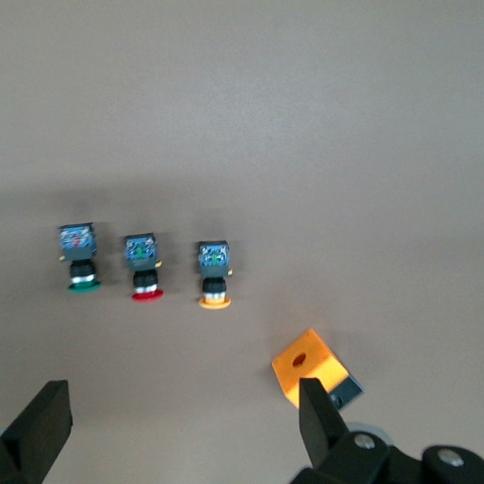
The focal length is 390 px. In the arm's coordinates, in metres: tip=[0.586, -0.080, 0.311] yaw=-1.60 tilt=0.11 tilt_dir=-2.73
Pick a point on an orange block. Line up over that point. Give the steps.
Orange block: pixel (317, 370)
Where the gripper would land: (186, 237)
Gap right in the image ≈ 0.146 m
Gap up in the image ≈ -0.144 m
Image right, in the arm's axes = (cos(yaw), sin(yaw)) = (cos(-1.60), sin(-1.60)) = (-0.029, -1.000)
Image up, in the arm's axes = (-sin(yaw), cos(yaw)) = (1.000, -0.029)
Move = gap right × image right + gap up × image up = 0.146 × (-0.029, -1.000) + (-0.144) × (1.000, -0.029) = (-0.148, -0.142) m
Goal = tip + move = (0.586, -0.080) + (-0.148, -0.142) = (0.438, -0.222) m
Distance to move = √((-0.148)² + (-0.142)²) = 0.205 m
Lined up already (within 0.02 m)? 0.205 ≥ 0.02, so no
